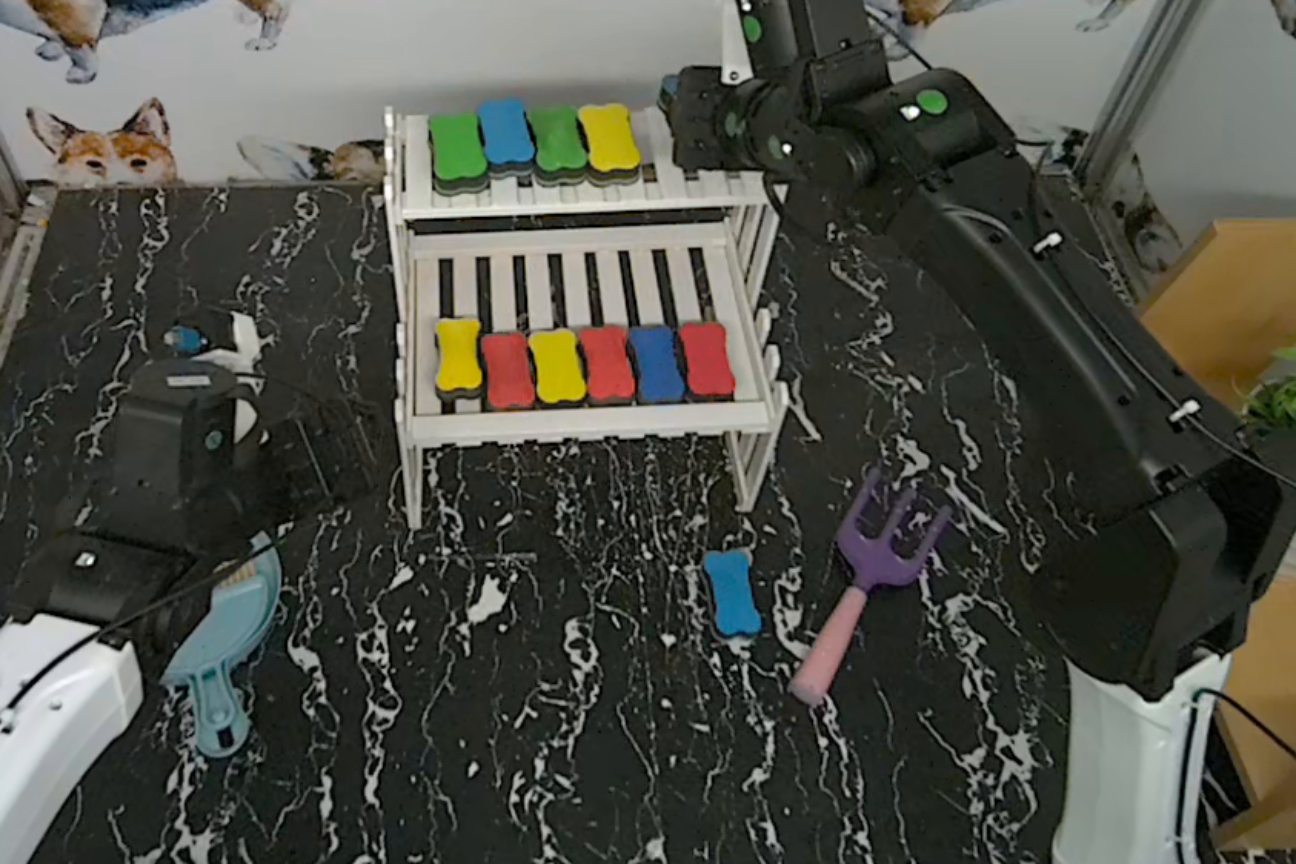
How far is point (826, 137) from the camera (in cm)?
60.9
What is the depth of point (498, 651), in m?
0.913
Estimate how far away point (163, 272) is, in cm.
117.9
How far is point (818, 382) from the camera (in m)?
1.079
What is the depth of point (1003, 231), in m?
0.554
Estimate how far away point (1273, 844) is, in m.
0.813
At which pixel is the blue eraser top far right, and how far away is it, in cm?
(735, 611), 91.4 cm
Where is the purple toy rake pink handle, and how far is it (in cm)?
(895, 552), 95.9 cm
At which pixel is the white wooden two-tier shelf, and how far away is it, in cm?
(546, 291), 97.9 cm
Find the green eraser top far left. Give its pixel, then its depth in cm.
(455, 152), 86.9 cm
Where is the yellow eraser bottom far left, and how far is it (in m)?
(457, 338), 0.931 m
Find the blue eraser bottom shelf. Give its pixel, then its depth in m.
(658, 377), 0.896 m
